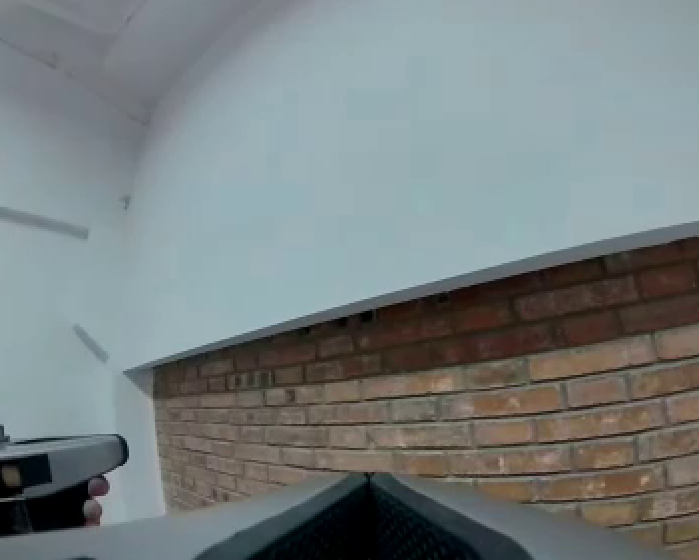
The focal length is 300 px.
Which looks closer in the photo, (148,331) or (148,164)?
(148,331)

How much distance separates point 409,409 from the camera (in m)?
0.60

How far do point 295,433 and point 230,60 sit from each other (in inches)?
59.82

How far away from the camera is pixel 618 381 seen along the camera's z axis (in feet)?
1.30

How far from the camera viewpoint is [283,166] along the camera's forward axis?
76.8 centimetres

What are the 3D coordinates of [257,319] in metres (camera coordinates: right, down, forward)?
(-0.218, 0.092, 0.701)

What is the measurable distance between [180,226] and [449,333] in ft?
3.24

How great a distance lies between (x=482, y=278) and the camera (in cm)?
48.3

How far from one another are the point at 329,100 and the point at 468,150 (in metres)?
0.42

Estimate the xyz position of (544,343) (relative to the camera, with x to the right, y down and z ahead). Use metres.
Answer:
(0.363, 0.112, 0.487)

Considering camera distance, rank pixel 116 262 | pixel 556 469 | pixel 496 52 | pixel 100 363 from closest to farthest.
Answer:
pixel 556 469
pixel 496 52
pixel 100 363
pixel 116 262

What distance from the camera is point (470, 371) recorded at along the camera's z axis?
0.55 m

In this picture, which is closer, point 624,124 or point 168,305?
point 624,124

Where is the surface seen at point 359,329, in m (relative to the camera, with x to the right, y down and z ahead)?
(0.023, 0.119, 0.715)

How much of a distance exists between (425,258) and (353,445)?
47.5 cm

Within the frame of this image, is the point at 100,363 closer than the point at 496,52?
No

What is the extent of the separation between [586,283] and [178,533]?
0.64m

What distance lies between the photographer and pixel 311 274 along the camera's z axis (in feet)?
2.08

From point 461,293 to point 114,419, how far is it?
5.077 ft

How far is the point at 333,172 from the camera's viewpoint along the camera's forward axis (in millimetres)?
664

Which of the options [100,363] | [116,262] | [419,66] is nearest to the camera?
[419,66]

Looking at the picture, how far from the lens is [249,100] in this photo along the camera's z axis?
3.175 feet

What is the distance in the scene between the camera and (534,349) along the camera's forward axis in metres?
0.49
